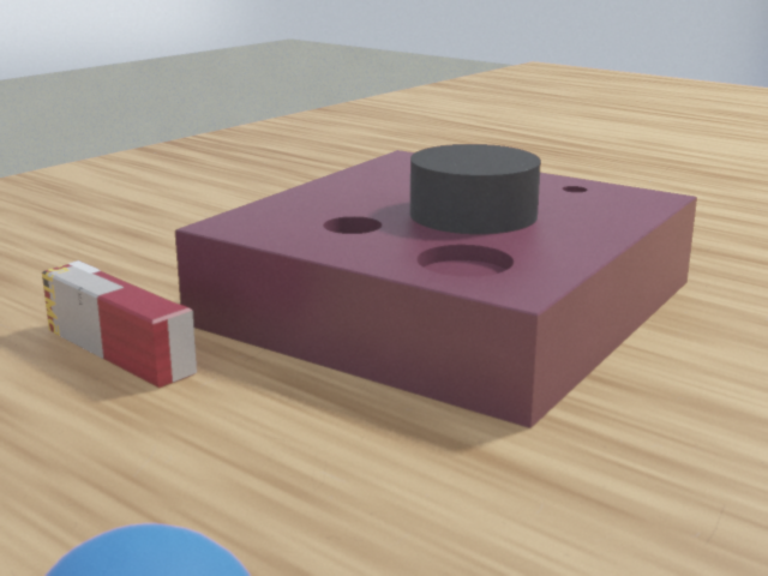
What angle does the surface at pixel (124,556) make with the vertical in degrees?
81
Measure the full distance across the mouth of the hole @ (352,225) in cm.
2
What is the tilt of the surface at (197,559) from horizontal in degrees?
25
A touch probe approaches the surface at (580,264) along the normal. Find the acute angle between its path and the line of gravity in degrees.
0
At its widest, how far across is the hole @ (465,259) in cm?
3
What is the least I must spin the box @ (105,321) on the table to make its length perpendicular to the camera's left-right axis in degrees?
47
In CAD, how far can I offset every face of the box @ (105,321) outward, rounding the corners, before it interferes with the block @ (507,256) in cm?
2
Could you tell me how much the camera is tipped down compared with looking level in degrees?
21
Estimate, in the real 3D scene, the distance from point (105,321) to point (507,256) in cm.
13
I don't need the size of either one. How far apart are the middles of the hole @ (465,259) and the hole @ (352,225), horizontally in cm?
5
